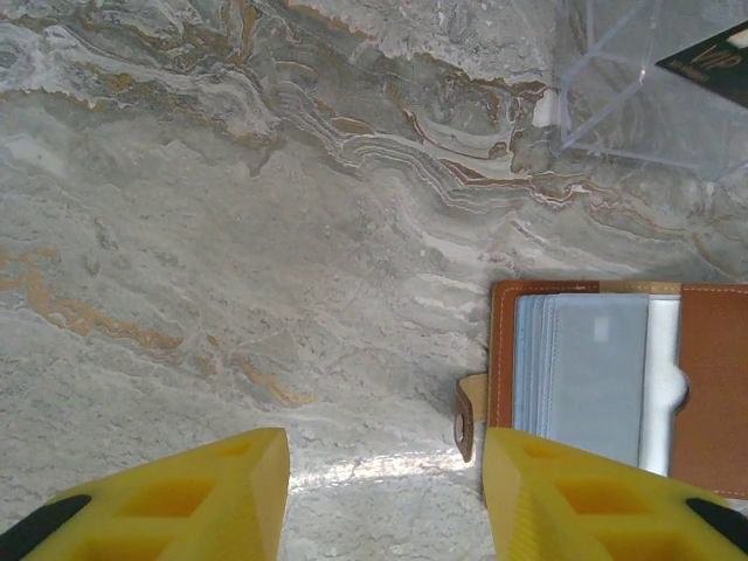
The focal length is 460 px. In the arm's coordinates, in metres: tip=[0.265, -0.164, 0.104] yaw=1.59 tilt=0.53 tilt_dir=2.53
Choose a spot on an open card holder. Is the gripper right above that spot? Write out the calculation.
Open card holder: at (713, 386)
Where the gripper would land: (310, 366)
Gap right in the picture ~ 0.194 m
Gap up in the picture ~ -0.021 m
Picture right, in the arm's axes = (cos(yaw), sin(yaw)) = (cos(1.59), sin(1.59)) = (-0.019, 1.000)
Picture up, in the arm's axes = (-sin(yaw), cos(yaw)) = (-1.000, -0.019)
Move = gap right * picture right + gap up * picture up = 0.194 * (-0.019, 1.000) + (-0.021) * (-1.000, -0.019) = (0.017, 0.194) m
Target = tip + move = (0.265, -0.164) + (0.017, 0.194) = (0.282, 0.030) m
Distance to move = sqrt(0.017**2 + 0.194**2) = 0.195 m
Lined up (within 0.02 m)? 0.195 >= 0.02, so no
